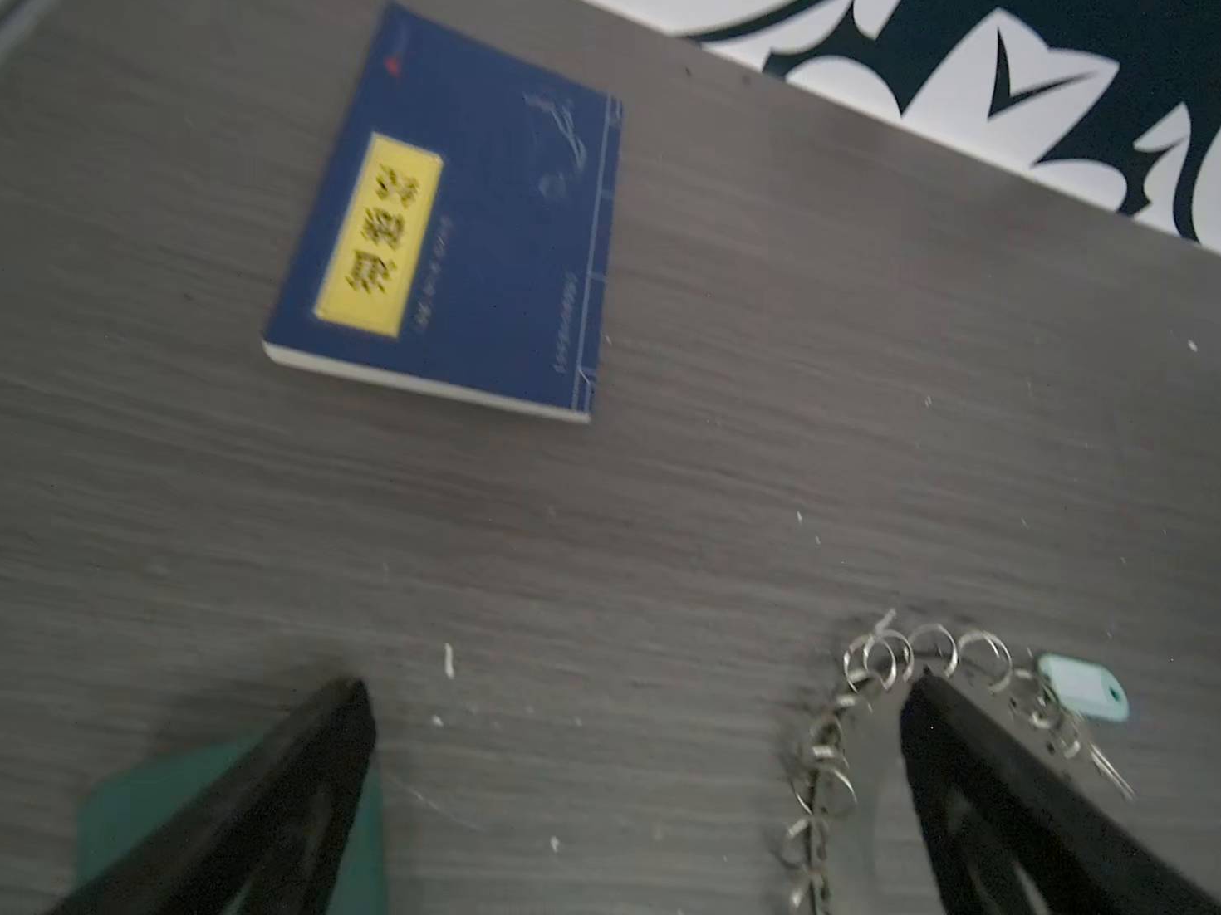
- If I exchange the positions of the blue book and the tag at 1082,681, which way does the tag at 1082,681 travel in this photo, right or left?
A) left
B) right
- A
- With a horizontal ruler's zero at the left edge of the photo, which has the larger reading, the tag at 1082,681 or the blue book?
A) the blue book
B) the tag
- B
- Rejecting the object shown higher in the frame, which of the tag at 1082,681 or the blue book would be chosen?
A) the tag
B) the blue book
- A
